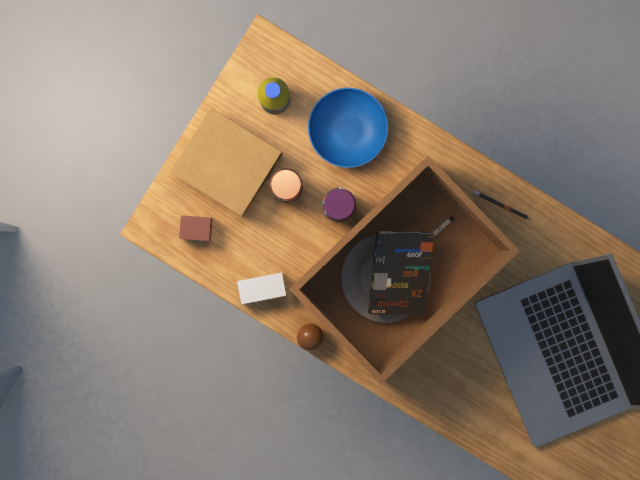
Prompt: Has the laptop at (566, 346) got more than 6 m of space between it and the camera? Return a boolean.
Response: False

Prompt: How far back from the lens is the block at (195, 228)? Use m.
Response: It's 3.08 m away.

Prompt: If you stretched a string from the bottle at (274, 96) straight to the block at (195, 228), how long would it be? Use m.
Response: Close to 0.33 m.

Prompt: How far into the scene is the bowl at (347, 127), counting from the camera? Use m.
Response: Approximately 3.13 m.

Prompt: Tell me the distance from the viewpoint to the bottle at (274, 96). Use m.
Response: About 2.94 m from the camera.

